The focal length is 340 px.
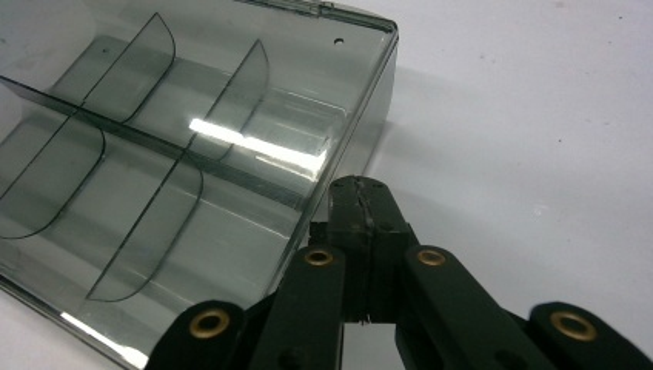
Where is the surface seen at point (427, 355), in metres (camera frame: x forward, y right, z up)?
(0.062, 0.019, -0.032)

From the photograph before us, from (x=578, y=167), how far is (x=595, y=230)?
0.086 ft

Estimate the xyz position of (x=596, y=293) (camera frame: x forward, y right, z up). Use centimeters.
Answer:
(11.6, 9.5, -3.8)

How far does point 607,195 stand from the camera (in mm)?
128

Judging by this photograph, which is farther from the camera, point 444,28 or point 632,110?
point 444,28

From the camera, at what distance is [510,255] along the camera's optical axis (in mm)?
125

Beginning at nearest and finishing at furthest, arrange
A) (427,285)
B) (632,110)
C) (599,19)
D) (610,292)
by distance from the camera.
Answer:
(427,285) → (610,292) → (632,110) → (599,19)

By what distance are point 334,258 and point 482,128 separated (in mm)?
109

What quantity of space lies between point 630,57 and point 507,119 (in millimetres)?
65

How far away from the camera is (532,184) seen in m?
0.134

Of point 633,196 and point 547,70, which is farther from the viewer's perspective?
point 547,70

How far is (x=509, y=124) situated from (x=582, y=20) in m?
0.072

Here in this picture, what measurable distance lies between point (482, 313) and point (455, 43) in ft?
0.492

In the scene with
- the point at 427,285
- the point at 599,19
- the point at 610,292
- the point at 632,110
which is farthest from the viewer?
the point at 599,19

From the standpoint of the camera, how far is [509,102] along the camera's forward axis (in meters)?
0.150

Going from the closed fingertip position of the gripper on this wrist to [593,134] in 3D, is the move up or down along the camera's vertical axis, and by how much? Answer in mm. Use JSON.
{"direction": "up", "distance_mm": 27}

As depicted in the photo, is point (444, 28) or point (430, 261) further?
point (444, 28)

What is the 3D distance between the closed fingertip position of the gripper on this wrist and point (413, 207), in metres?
0.036

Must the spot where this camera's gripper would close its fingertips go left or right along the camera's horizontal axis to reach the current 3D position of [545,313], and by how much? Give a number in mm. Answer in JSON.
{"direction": "right", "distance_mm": 29}

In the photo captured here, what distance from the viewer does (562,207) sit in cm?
12.9

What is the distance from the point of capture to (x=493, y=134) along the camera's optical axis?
0.145 m

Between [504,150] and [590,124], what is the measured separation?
0.038 metres

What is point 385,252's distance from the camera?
2.94 inches

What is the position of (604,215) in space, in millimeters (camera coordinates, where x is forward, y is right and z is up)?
(126, 106, -12)

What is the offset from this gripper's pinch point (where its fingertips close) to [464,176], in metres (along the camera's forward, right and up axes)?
(0.027, 0.049, 0.010)

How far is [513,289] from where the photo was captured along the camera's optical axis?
4.72 inches

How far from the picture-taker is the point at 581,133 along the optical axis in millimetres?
140
